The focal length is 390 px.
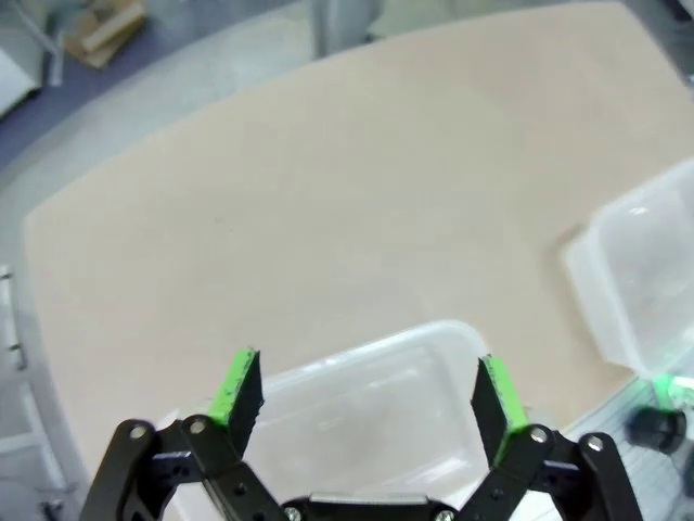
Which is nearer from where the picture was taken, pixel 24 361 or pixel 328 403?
pixel 328 403

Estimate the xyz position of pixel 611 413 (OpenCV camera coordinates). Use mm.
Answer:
(464, 258, 549)

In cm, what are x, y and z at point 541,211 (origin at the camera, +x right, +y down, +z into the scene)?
(25.3, -7.2, 46.6)

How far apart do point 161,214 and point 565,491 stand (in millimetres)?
509

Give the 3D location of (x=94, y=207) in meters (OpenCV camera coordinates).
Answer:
(-0.361, -0.083, 0.478)

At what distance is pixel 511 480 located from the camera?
79 millimetres

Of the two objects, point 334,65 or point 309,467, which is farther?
point 334,65

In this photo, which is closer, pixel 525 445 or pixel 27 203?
pixel 525 445

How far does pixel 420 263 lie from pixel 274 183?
0.663 ft

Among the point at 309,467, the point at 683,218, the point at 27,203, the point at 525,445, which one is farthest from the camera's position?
the point at 27,203

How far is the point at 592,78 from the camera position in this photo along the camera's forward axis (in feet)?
1.663

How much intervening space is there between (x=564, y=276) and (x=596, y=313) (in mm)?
68

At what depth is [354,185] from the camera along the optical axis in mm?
474

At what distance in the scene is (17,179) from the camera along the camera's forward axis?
4.839ft

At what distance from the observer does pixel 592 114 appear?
19.43 inches

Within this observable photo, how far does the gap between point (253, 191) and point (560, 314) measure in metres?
0.415

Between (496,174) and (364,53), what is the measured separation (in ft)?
0.835

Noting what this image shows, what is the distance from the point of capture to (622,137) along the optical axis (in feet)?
1.599

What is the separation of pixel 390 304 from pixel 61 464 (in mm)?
1695

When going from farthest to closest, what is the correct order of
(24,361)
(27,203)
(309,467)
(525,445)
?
1. (27,203)
2. (24,361)
3. (309,467)
4. (525,445)

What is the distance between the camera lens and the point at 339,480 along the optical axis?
0.408 meters

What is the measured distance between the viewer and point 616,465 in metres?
0.074

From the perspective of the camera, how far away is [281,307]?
0.447 meters
